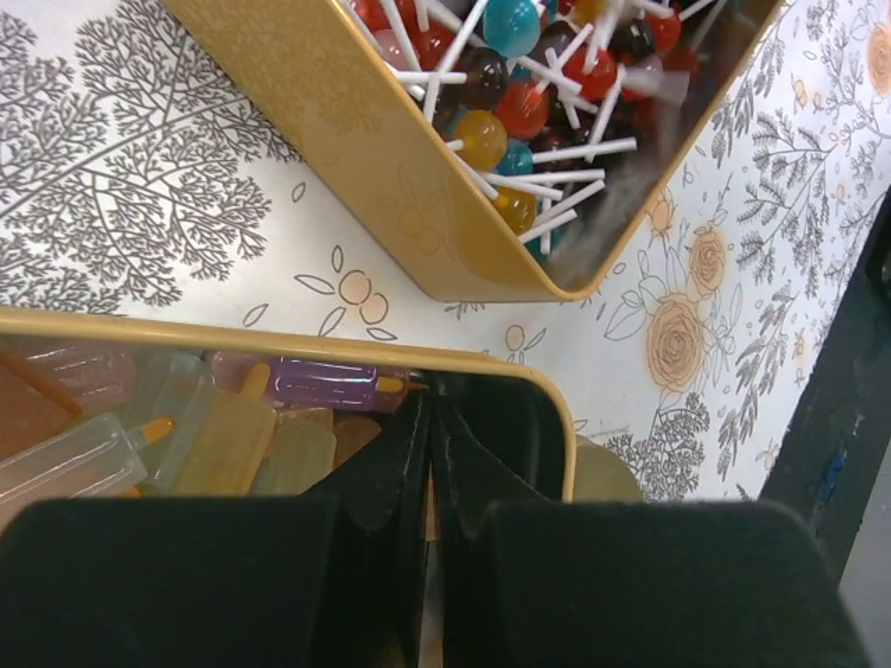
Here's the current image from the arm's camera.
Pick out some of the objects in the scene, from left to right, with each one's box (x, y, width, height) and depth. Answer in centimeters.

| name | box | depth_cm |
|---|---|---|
| clear popsicle | [0, 413, 174, 113] | 11.1 |
| clear popsicle | [22, 340, 114, 76] | 11.3 |
| clear popsicle | [121, 352, 92, 136] | 12.0 |
| yellow bin | [166, 0, 615, 302] | 10.4 |
| clear popsicle | [168, 363, 108, 132] | 12.4 |
| clear popsicle | [253, 420, 83, 75] | 13.1 |
| purple popsicle | [271, 356, 133, 55] | 12.9 |
| red lollipop | [411, 21, 44, 50] | 13.8 |
| yellow lollipop | [454, 110, 54, 61] | 14.0 |
| blue lollipop | [483, 0, 57, 58] | 13.6 |
| yellow lollipop | [493, 188, 44, 47] | 14.9 |
| red lollipop | [494, 79, 56, 62] | 14.4 |
| blue lollipop | [496, 139, 37, 38] | 14.9 |
| red lollipop | [564, 50, 53, 52] | 15.4 |
| red lollipop | [646, 13, 36, 41] | 16.2 |

